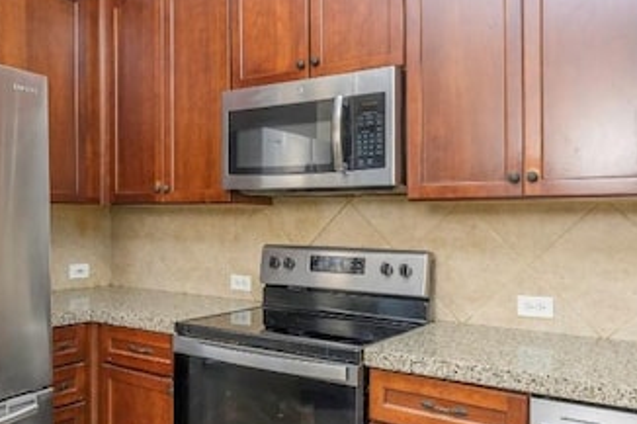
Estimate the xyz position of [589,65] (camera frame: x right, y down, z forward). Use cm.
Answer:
(73, -40, 191)

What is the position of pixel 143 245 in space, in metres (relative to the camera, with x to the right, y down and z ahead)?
(-0.90, 0.17, 3.17)

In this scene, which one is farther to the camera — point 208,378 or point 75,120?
point 75,120

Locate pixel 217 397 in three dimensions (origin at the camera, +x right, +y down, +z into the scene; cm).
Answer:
(-35, 64, 215)

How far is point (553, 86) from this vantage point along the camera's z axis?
1.95 metres

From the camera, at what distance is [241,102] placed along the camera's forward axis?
8.08 ft

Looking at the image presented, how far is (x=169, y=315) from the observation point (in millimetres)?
2366

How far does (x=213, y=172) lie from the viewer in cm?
259

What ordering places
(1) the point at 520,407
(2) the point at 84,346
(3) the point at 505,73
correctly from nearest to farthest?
(1) the point at 520,407 → (3) the point at 505,73 → (2) the point at 84,346

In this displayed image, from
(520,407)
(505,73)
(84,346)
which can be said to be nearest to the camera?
(520,407)

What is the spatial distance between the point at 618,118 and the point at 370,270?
0.96 metres

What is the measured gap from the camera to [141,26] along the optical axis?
2789 millimetres

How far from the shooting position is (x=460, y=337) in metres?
2.09

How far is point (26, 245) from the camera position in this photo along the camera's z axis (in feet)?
6.43

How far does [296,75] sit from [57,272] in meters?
1.55

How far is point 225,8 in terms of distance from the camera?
2552 millimetres

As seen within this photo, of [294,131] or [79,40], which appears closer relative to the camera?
[294,131]

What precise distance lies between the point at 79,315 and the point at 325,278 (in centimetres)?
100

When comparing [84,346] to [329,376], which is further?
[84,346]

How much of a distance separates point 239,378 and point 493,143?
109 centimetres

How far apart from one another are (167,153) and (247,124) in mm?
454

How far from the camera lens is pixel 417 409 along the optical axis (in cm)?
180

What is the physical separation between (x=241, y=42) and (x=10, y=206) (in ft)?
3.61
